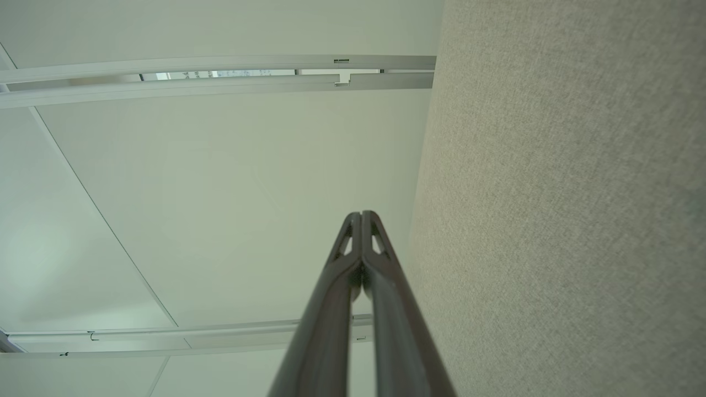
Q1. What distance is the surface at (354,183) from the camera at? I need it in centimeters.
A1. 82.4cm, roughly.

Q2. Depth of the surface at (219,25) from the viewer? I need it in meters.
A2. It's about 0.581m away.

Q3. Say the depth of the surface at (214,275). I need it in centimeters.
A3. Somewhere near 100.9cm.

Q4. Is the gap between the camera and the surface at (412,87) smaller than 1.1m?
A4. Yes.

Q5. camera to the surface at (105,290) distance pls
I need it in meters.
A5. Its depth is about 1.011m.

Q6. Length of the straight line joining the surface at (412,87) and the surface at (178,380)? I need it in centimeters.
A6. Estimated: 139.1cm.

